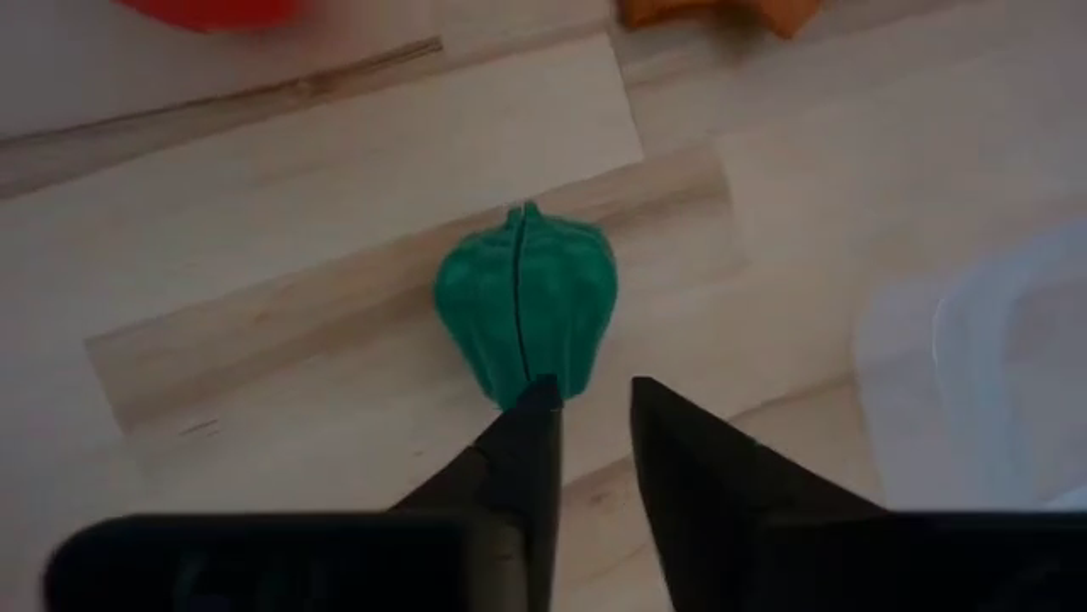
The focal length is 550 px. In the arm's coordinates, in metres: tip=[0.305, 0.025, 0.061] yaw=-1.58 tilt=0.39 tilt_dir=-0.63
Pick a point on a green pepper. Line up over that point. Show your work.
Green pepper: pixel (523, 318)
Going straight down, the gripper lands at: (528, 362)
Error right in the picture ≈ -0.009 m
Error up in the picture ≈ 0.016 m
Picture right, in the arm's axes = (cos(yaw), sin(yaw)) = (cos(-1.58), sin(-1.58)) = (-0.009, -1.000)
Picture up, in the arm's axes = (-sin(yaw), cos(yaw)) = (1.000, -0.009)
Move = error right × picture right + error up × picture up = -0.009 × (-0.009, -1.000) + 0.016 × (1.000, -0.009) = (0.016, 0.009) m
Goal = tip + move = (0.305, 0.025) + (0.016, 0.009) = (0.321, 0.034) m
Distance to move = √(0.016² + 0.009²) = 0.018 m
Lined up already (within 0.02 m)? 0.018 < 0.02, so yes
